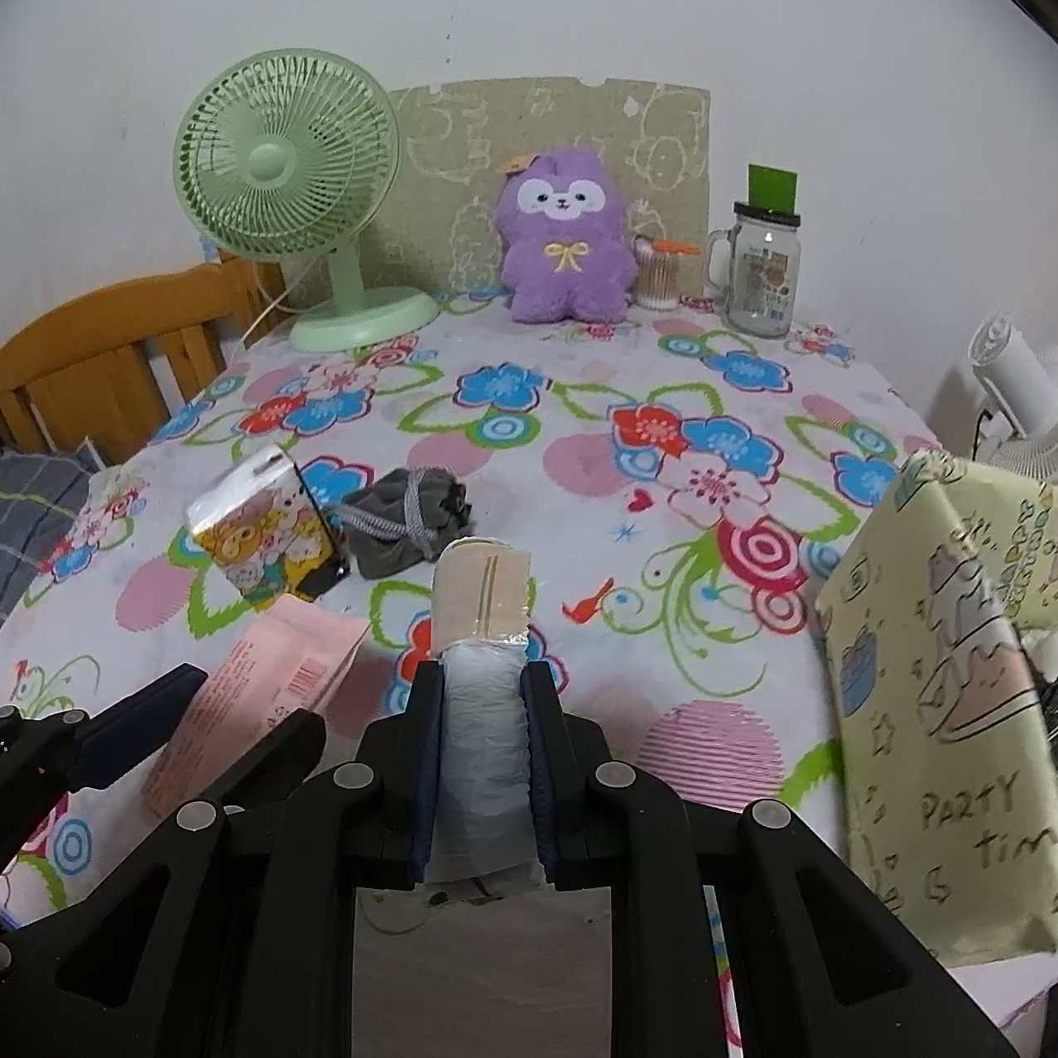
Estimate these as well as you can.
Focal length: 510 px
If a lid made to fit the grey cloth seen at (399, 521) were put over the purple plush, would it be too small?
A: yes B: no
-> A
If you need the shorter item, which of the grey cloth seen at (399, 521) or the purple plush should you not choose?
A: the grey cloth B: the purple plush
-> B
